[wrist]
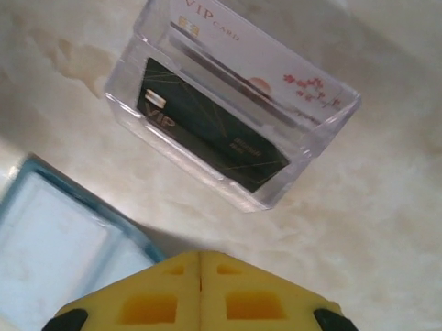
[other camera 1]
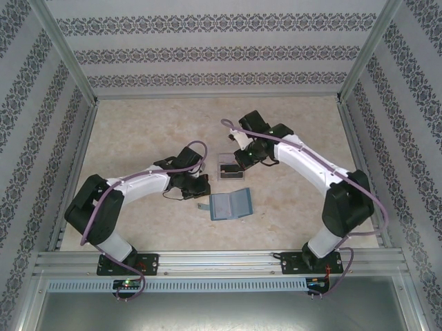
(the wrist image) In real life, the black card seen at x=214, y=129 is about 8.3 cm long.
